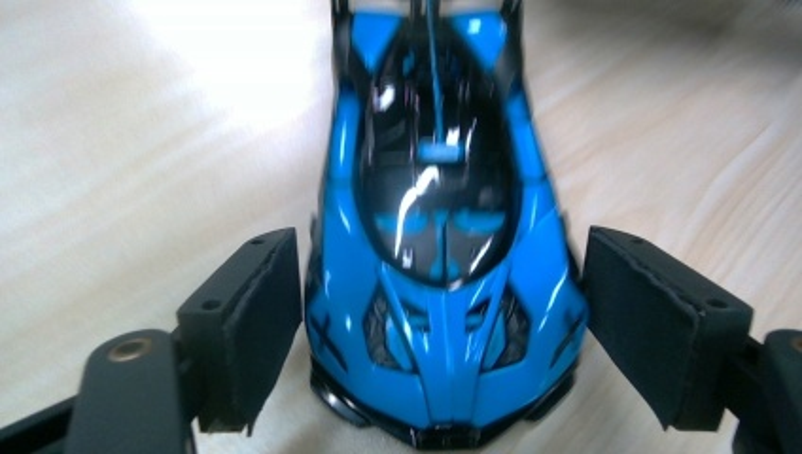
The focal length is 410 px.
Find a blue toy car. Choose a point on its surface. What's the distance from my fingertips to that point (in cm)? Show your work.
Where the fingertips would meet: pixel (436, 254), depth ≈ 11.4 cm
Blue toy car: pixel (447, 316), depth ≈ 9.6 cm
Ahead = object depth - fingertip depth = 9.6 - 11.4 = -1.8 cm
Right of the fingertips ≈ 0.1 cm
Down from the fingertips ≈ 1.3 cm
Total distance = √(ahead² + right² + down²) = √((-1.8)² + 0.1² + 1.3²) = 2.2 cm
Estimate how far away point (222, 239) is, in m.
0.131
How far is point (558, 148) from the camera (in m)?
0.153
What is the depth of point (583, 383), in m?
0.110
